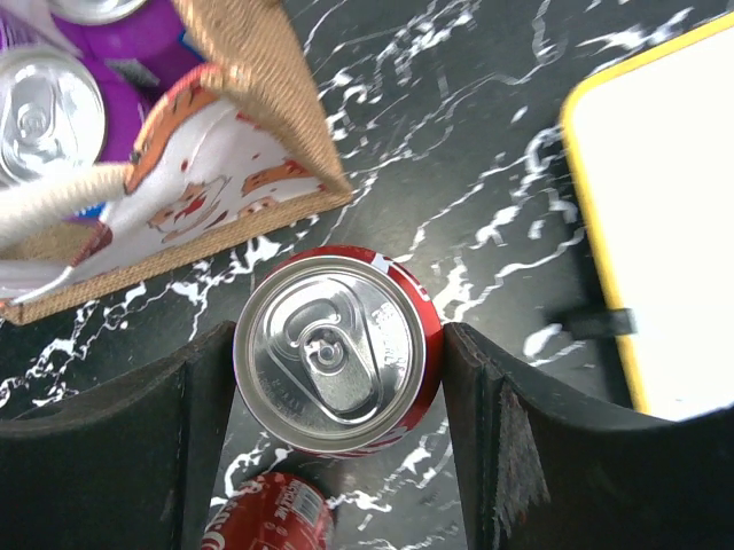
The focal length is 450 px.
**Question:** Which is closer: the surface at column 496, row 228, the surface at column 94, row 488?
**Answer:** surface at column 94, row 488

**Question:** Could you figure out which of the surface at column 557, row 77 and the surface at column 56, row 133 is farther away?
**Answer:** surface at column 557, row 77

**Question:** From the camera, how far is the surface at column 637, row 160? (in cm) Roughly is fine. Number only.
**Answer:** 22

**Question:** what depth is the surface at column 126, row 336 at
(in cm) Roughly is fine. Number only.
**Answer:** 27

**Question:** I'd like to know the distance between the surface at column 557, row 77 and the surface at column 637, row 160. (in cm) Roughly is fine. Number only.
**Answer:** 8

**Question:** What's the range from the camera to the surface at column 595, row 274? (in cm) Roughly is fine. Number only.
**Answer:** 26

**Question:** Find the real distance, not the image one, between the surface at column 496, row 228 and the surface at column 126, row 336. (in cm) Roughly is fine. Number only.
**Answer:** 23

